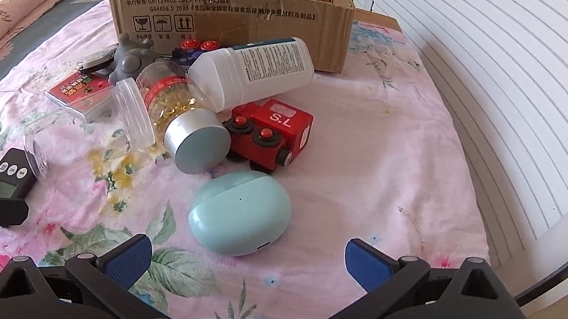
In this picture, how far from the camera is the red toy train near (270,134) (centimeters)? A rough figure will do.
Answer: The range from the camera to the red toy train near (270,134) is 19cm.
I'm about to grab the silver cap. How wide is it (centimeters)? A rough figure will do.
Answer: From the image, the width of the silver cap is estimated at 4cm.
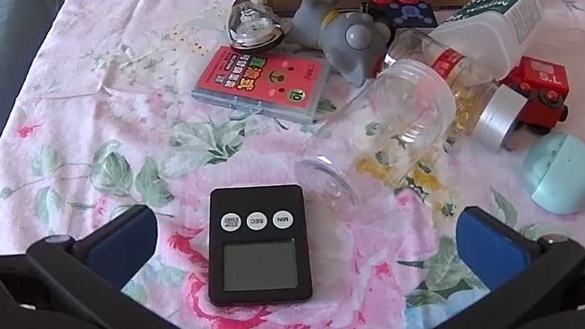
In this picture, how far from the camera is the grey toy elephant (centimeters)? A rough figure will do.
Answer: The range from the camera to the grey toy elephant is 30cm.
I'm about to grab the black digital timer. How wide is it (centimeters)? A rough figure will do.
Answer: From the image, the width of the black digital timer is estimated at 5cm.
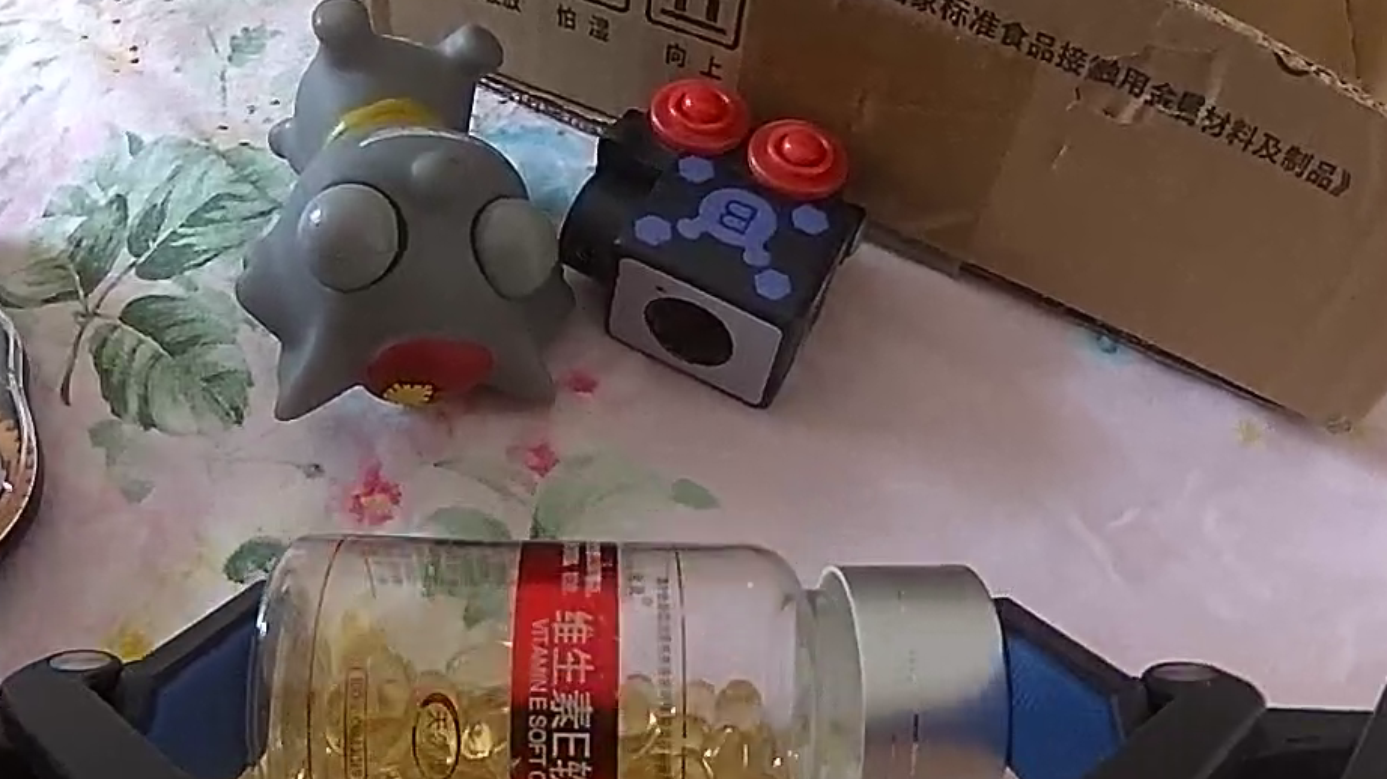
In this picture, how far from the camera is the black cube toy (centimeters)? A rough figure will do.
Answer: The range from the camera to the black cube toy is 20cm.
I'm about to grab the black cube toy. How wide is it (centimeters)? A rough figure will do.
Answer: From the image, the width of the black cube toy is estimated at 5cm.
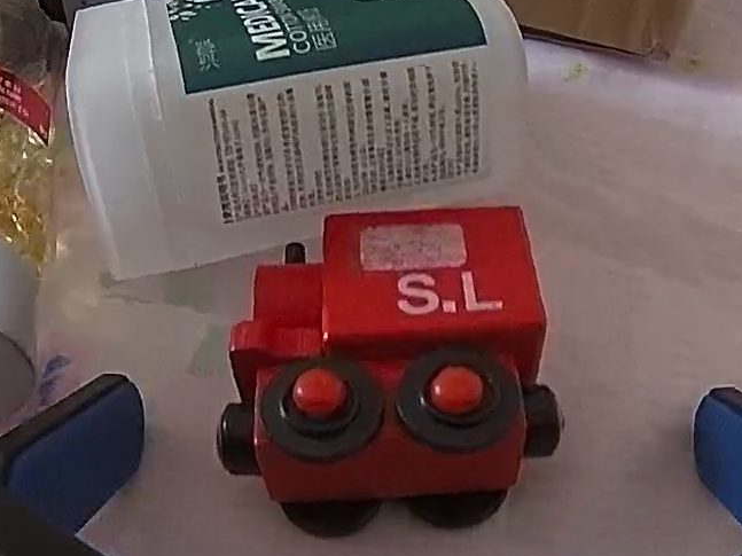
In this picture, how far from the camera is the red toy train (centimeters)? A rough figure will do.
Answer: The range from the camera to the red toy train is 13cm.
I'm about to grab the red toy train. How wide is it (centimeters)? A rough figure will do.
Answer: From the image, the width of the red toy train is estimated at 5cm.
